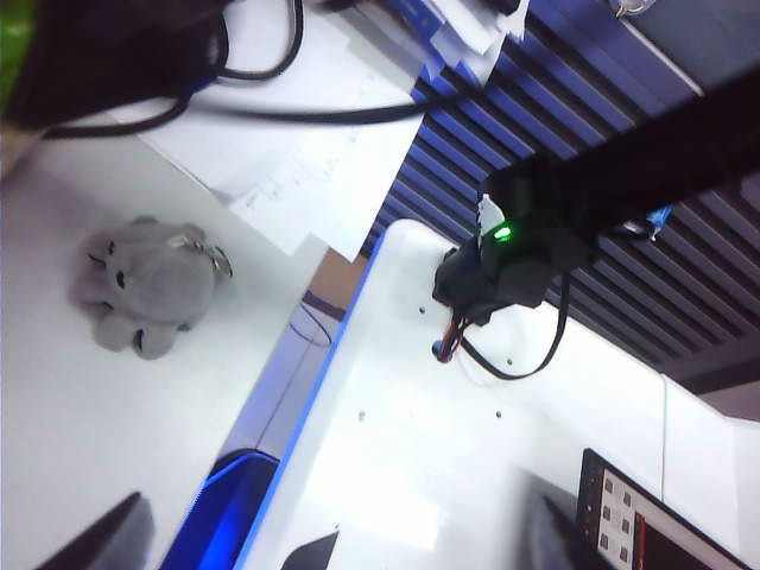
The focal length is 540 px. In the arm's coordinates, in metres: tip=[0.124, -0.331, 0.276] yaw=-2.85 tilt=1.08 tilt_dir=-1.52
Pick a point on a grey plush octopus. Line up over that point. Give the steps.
Grey plush octopus: at (157, 273)
Where the gripper would land: (173, 562)
Offset right in the picture ≈ -0.046 m
Offset up in the picture ≈ 0.140 m
Picture right, in the arm's axes = (cos(yaw), sin(yaw)) = (cos(-2.85), sin(-2.85)) = (-0.958, -0.287)
Picture up, in the arm's axes = (-sin(yaw), cos(yaw)) = (0.287, -0.958)
Move = offset right × picture right + offset up × picture up = -0.046 × (-0.958, -0.287) + 0.140 × (0.287, -0.958) = (0.084, -0.121) m
New position = tip + move = (0.124, -0.331) + (0.084, -0.121) = (0.208, -0.452) m
Length of the move = √(0.084² + (-0.121)²) = 0.147 m
Lined up before moving (within 0.02 m)? 0.147 ≥ 0.02, so no
